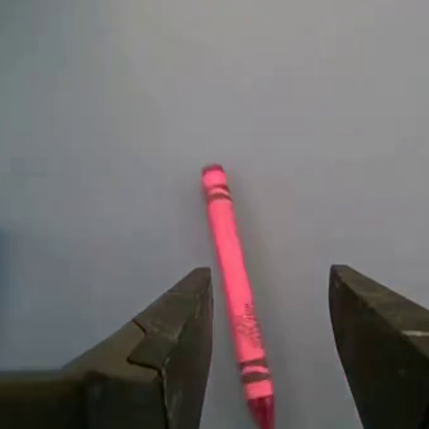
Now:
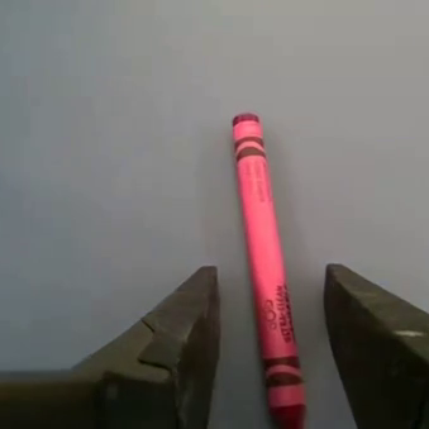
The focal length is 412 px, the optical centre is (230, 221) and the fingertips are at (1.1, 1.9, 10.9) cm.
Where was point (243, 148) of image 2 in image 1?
[212, 194]
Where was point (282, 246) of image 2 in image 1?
[248, 270]
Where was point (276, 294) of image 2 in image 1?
[244, 310]
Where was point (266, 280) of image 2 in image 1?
[236, 298]
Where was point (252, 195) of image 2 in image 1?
[221, 231]
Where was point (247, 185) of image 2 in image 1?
[216, 223]
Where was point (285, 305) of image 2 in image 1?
[253, 318]
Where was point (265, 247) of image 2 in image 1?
[234, 272]
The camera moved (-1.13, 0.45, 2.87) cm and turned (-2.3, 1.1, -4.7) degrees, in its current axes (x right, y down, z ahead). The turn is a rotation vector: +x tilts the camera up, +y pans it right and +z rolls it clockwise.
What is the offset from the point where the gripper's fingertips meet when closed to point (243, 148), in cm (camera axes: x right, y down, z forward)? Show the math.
Same point in image 1: (212, 194)
Lens distortion: small
With the camera's turn undone = (212, 194) rotated by (2.3, -1.1, 4.7) degrees = (207, 176)
Disparity in x = 207 - 243 = -36 px
Pixels from centre = 207 - 230 = -23 px
Depth = (focal length * move right - pixels from centre * move ahead) / disparity = (412 * (-1.13) - (-23) * 2.87) / (-36) = (-465.56 - (-66.01)) / (-36) = -399.55 / (-36) = 11.1 cm
Right of the camera = (x - centre x) * depth / focal length = (243 - 230) * 11.1 / 412 = 0.4 cm
Down from the camera = (y - centre y) * depth / focal length = (148 - 221) * 11.1 / 412 = -2.0 cm
Offset = (right, down, depth) - fingertips = (0.4, -2.0, 11.1) - (1.1, 1.9, 10.9) = (-0.7, -3.9, 0.2) cm
If I closed now, would that point be between the fingertips? no
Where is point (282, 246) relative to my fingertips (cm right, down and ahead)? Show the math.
Same point in image 1: (248, 270)
Lens distortion: small
With the camera's turn undone = (248, 270) rotated by (2.3, -1.1, 4.7) degrees = (237, 254)
Disparity in x = 237 - 282 = -45 px
Pixels from centre = 237 - 230 = 7 px
Depth = (focal length * move right - pixels from centre * move ahead) / disparity = (412 * (-1.13) - 7 * 2.87) / (-45) = (-465.56 - 20.09) / (-45) = -485.65 / (-45) = 10.8 cm
Right of the camera = (x - centre x) * depth / focal length = (282 - 230) * 10.8 / 412 = 1.4 cm
Down from the camera = (y - centre y) * depth / focal length = (246 - 221) * 10.8 / 412 = 0.7 cm
Offset = (right, down, depth) - fingertips = (1.4, 0.7, 10.8) - (1.1, 1.9, 10.9) = (0.3, -1.2, -0.1) cm
If I closed now, would that point be between the fingertips? maybe
